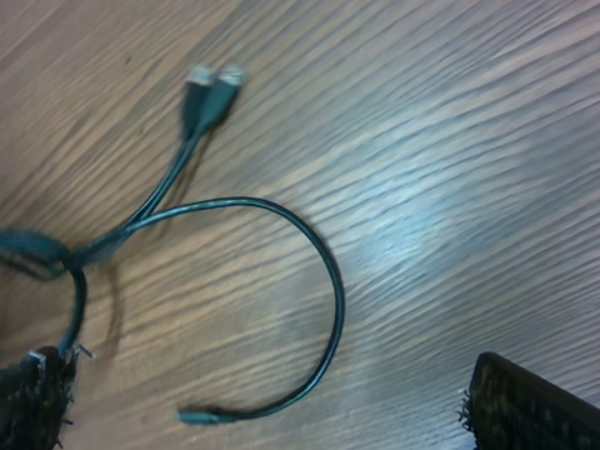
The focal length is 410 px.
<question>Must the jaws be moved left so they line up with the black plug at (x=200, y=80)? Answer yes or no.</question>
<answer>yes</answer>
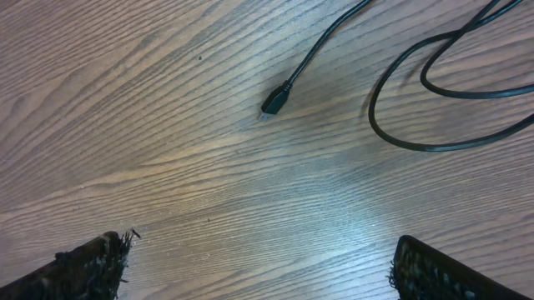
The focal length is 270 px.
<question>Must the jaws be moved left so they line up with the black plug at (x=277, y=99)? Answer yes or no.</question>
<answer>no</answer>
